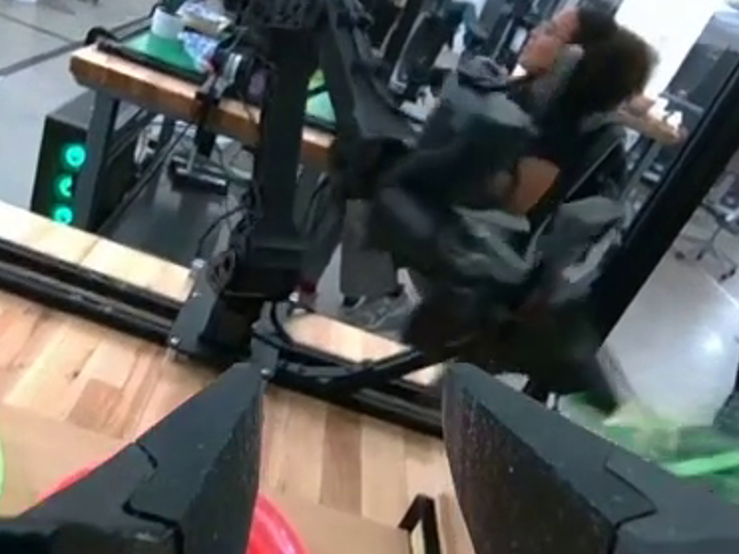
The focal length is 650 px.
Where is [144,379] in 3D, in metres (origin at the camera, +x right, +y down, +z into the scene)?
(-0.234, 0.106, 0.648)

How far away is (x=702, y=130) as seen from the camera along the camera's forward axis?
64.3 cm

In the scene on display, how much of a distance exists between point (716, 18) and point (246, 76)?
13.572 feet

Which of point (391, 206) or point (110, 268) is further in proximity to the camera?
point (110, 268)

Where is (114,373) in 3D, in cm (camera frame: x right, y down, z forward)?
(-26.2, 9.9, 63.6)

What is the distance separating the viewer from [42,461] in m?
0.352

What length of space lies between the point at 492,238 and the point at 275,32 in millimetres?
327

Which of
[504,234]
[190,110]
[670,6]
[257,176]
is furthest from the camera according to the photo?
[670,6]

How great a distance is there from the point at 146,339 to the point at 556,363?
461 mm

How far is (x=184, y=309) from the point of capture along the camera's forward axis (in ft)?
2.428

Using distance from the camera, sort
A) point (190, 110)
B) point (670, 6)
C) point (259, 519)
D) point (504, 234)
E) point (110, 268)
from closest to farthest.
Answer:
1. point (259, 519)
2. point (504, 234)
3. point (110, 268)
4. point (190, 110)
5. point (670, 6)

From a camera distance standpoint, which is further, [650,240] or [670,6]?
[670,6]

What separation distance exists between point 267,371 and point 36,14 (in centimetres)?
468.3

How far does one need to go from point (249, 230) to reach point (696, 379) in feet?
10.877

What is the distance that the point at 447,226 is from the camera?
435 mm

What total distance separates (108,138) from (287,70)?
134.4cm

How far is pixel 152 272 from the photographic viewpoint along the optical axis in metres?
0.816

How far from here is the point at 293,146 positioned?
652 mm

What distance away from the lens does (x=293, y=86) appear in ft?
2.067

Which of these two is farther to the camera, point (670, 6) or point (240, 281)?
point (670, 6)

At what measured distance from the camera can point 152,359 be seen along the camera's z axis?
677 mm

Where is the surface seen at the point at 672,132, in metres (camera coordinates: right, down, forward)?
(1.635, -0.787, 3.690)

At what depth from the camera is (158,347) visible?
695mm
